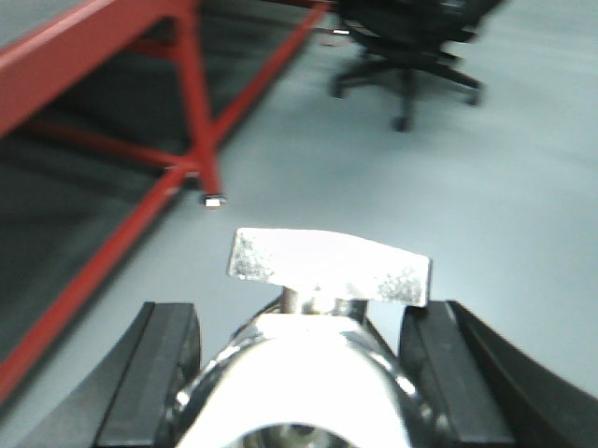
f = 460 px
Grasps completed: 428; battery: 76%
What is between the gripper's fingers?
A shiny, rounded white and silver object is between the fingers.
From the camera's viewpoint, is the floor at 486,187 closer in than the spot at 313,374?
No
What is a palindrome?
A palindrome is a word or phrase that reads the same forwards and backwards.
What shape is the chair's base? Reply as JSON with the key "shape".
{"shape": "star"}
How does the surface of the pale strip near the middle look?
Speckled and grainy
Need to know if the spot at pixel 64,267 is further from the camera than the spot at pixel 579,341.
Yes
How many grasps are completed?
428 grasps
